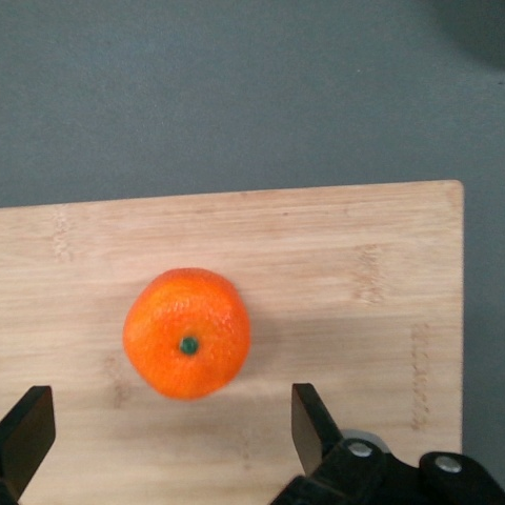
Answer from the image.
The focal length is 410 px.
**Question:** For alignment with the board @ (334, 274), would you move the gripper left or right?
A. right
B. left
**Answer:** A. right

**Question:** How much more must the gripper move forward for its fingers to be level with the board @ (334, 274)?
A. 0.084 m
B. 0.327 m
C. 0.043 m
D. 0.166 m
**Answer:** A. 0.084 m

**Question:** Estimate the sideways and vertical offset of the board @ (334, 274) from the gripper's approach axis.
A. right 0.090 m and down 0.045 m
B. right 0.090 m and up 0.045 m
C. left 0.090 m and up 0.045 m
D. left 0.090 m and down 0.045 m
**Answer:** B. right 0.090 m and up 0.045 m

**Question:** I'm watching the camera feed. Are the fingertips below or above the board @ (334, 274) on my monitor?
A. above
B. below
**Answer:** B. below

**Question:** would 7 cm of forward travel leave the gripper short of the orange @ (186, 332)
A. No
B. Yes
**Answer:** A. No

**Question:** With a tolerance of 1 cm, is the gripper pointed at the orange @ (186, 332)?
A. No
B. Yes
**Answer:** A. No

